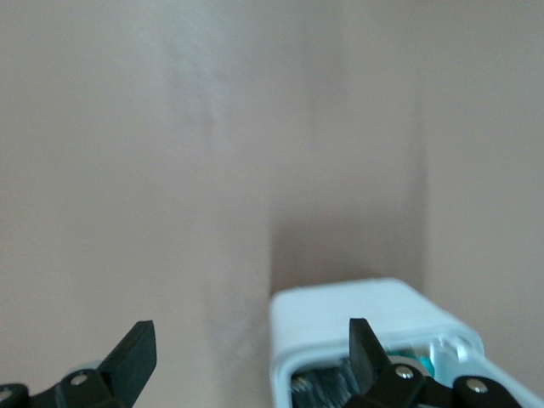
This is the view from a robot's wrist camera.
In the real scene, the surface at (498, 355) and the surface at (502, 121) are separated by 25 centimeters, point to point.
The surface at (480, 187) is at a depth of 33 centimeters.
The estimated depth of the surface at (498, 355) from the camera is 35 centimeters.
The image puts the surface at (502, 121) at a depth of 32 centimeters.
